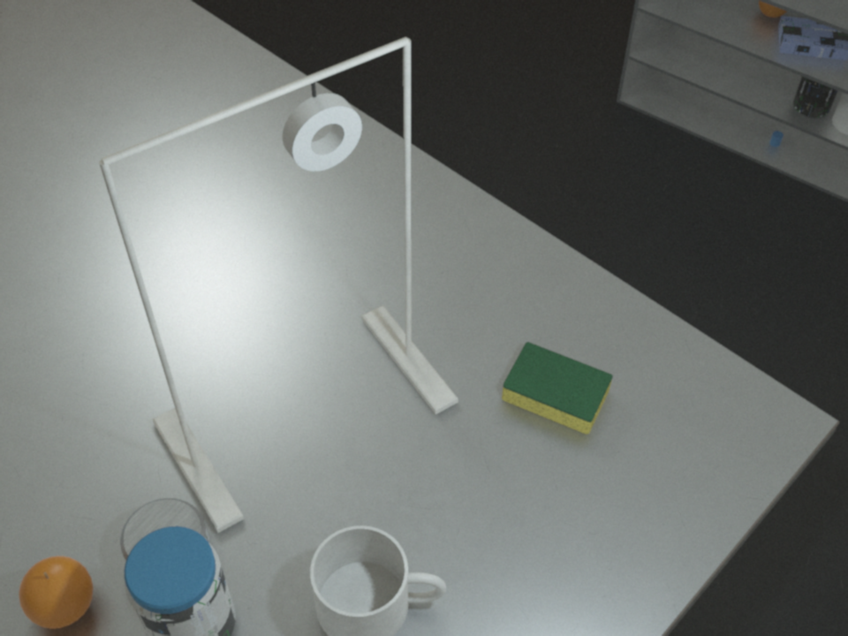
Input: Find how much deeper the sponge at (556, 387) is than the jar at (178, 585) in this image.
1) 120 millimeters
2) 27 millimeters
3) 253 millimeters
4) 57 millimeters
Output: 3
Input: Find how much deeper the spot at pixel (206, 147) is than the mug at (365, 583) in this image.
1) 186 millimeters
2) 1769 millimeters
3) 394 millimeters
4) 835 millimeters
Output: 3
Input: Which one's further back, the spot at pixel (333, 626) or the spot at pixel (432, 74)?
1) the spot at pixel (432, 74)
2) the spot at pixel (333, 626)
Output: 1
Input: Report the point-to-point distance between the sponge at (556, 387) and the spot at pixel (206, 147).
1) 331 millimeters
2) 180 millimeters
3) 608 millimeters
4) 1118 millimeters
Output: 3
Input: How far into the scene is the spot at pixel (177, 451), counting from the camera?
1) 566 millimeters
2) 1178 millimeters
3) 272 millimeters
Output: 2
